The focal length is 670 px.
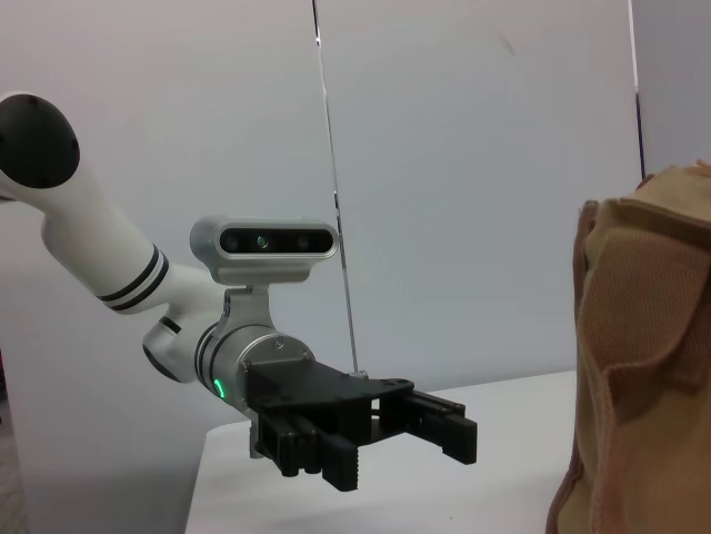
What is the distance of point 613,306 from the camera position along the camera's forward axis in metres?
0.25

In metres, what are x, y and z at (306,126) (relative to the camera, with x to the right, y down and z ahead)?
(-0.071, -0.176, 0.834)

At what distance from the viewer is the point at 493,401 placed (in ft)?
2.74

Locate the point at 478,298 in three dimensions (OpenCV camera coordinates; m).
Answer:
(0.153, 0.040, 0.890)

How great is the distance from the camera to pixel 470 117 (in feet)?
2.83

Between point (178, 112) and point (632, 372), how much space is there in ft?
2.24

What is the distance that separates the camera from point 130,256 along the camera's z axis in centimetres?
53.5

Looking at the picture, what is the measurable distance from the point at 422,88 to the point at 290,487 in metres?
0.50

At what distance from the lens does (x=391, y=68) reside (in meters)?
0.84

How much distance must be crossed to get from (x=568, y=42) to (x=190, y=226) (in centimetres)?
53.2

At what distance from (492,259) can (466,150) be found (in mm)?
147

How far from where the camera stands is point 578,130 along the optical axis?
88.4 cm

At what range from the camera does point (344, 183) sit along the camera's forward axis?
84.9cm

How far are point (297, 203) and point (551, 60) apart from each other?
14.71 inches

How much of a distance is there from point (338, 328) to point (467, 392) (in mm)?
188

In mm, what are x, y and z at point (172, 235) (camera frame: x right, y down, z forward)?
(-233, -41, 826)

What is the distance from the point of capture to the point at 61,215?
49.2cm

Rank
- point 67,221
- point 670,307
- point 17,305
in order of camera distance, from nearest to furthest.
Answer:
point 670,307, point 67,221, point 17,305

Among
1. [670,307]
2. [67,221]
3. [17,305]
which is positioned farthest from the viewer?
[17,305]

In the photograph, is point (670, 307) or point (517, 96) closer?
point (670, 307)

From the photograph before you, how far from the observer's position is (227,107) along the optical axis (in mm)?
819

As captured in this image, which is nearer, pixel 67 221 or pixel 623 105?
pixel 67 221

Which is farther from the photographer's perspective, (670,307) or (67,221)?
(67,221)
